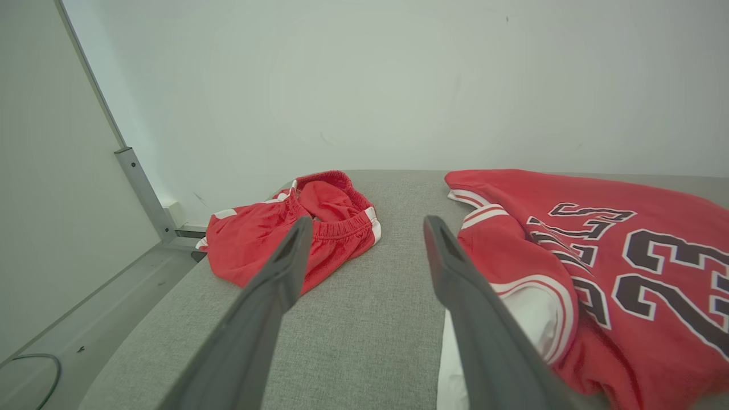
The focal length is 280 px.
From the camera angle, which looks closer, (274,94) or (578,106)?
(578,106)

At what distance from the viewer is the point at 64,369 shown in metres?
0.581

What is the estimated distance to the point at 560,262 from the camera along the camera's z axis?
0.209 metres

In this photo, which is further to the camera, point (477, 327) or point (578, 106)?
point (578, 106)

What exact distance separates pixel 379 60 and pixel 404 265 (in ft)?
1.598

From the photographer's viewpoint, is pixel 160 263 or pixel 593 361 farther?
pixel 160 263

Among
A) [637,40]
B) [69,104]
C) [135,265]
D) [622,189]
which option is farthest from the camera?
[135,265]

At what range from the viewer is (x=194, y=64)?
2.171ft

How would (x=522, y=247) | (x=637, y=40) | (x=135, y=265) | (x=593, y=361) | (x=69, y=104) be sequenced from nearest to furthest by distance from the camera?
(x=593, y=361), (x=522, y=247), (x=637, y=40), (x=69, y=104), (x=135, y=265)

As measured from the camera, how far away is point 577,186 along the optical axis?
292mm

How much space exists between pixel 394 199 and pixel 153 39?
29.55 inches

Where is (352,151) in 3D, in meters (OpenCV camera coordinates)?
(-0.029, -0.167, 0.686)

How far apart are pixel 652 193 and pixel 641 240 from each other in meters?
0.075

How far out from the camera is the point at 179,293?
30.5 centimetres

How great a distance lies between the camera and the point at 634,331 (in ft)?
0.539

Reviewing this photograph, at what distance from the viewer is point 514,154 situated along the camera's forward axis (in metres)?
0.613

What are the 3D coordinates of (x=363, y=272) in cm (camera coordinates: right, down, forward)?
(-0.1, 5.6, 28.3)

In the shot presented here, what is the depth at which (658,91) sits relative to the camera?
0.496m

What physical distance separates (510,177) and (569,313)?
20.3cm

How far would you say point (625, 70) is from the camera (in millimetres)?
495

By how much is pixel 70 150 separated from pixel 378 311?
2.706ft

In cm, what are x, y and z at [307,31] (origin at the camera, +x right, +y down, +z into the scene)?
(-12.1, -40.3, 57.9)

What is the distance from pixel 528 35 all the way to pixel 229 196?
2.773 ft
